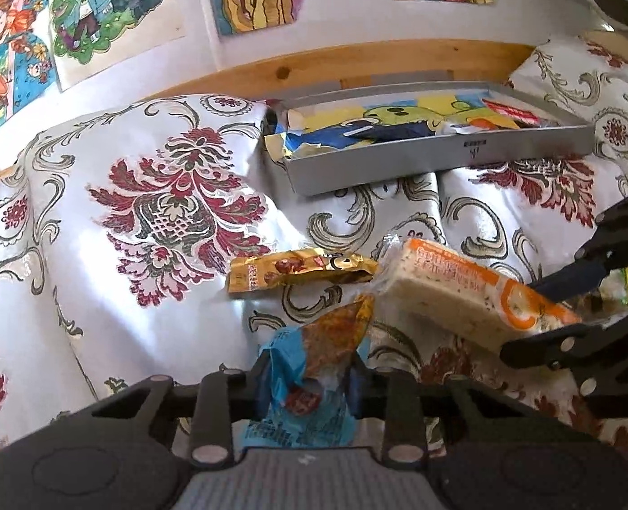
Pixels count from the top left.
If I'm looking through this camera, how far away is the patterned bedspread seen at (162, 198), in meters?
About 0.263 meters.
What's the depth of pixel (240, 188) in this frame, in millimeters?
About 282 millimeters.
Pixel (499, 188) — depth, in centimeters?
About 24.8 centimeters.
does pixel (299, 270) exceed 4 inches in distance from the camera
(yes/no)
Yes.
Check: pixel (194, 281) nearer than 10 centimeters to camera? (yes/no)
No.
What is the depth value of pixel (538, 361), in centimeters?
About 12.9 centimeters.
